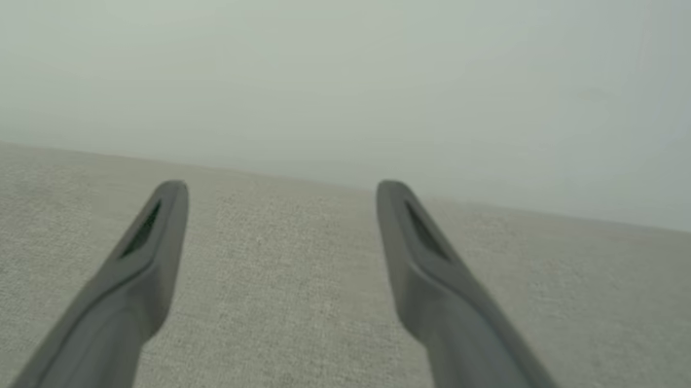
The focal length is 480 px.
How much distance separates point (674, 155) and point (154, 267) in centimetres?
64.4

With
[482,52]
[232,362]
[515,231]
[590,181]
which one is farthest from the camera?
[590,181]

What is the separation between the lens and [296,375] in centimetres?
26.3

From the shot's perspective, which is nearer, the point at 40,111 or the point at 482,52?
the point at 482,52

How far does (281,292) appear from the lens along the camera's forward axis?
316 mm

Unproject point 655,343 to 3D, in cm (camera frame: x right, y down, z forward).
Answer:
(18.9, 9.2, 31.9)

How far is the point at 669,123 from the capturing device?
56.1cm

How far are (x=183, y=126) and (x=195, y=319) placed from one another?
0.408 m

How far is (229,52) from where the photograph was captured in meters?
0.574

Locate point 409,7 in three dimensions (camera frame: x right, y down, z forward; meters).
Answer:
(0.070, -0.208, 0.529)

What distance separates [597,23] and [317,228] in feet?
1.229

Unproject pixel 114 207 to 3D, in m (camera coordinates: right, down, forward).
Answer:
(-0.197, 0.012, 0.385)

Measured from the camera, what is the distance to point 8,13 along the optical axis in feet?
1.910

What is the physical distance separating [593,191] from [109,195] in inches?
21.58

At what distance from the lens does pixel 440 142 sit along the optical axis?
23.74 inches

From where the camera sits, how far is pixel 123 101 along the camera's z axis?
0.626 m

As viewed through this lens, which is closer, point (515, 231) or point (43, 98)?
point (515, 231)

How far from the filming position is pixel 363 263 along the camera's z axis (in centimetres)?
35.4

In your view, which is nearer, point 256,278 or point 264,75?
point 256,278

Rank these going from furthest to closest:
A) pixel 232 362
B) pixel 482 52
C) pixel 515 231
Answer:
pixel 482 52
pixel 515 231
pixel 232 362

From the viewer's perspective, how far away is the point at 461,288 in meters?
0.080

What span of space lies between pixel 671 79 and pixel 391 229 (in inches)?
22.50

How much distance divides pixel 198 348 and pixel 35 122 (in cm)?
58.7
